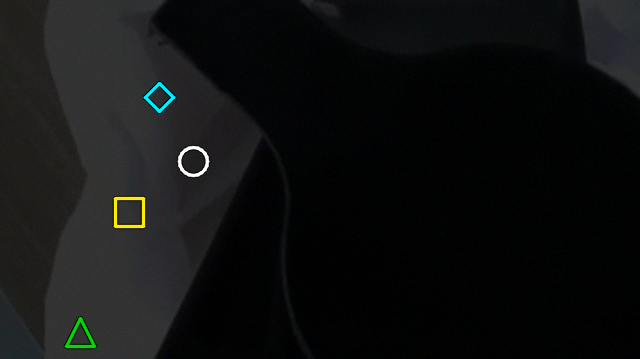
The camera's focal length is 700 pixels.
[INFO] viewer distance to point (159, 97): 0.30 m
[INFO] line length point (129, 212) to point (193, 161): 0.05 m
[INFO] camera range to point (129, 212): 0.27 m
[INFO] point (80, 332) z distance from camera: 0.25 m
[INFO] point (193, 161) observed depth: 0.31 m
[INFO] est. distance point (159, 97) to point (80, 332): 0.10 m
